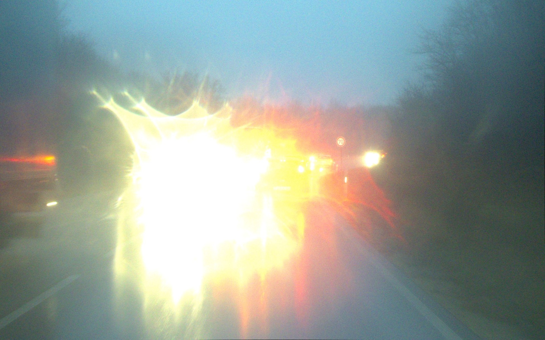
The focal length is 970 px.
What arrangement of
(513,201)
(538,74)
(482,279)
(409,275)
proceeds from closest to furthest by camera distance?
(482,279)
(409,275)
(513,201)
(538,74)

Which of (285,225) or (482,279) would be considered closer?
(482,279)

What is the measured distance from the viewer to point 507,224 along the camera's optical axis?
27468 millimetres

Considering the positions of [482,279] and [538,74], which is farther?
[538,74]

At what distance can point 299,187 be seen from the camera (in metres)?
28.7

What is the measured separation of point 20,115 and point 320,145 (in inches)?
2430

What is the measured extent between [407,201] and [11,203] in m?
20.5

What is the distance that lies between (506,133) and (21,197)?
21218 millimetres

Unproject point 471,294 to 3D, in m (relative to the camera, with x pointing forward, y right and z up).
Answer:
(11.18, 2.31, -1.46)

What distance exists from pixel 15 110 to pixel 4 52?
83cm

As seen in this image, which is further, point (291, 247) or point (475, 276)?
point (291, 247)

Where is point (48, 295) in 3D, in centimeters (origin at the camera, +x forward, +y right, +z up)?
(1033, -236, -136)

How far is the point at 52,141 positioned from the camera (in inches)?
542

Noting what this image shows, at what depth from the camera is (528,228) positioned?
78.4 feet

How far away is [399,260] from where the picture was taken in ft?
48.5

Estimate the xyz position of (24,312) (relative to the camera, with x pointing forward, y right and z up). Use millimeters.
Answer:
(9409, -2381, -1409)

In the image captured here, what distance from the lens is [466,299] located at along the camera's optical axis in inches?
412

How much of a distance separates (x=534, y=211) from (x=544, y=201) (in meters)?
0.95

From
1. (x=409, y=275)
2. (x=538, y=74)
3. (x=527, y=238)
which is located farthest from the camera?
(x=538, y=74)

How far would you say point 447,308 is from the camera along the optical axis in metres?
10.1

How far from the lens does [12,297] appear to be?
1050 cm

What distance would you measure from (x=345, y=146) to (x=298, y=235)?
45.2 metres

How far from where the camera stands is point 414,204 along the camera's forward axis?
100 feet
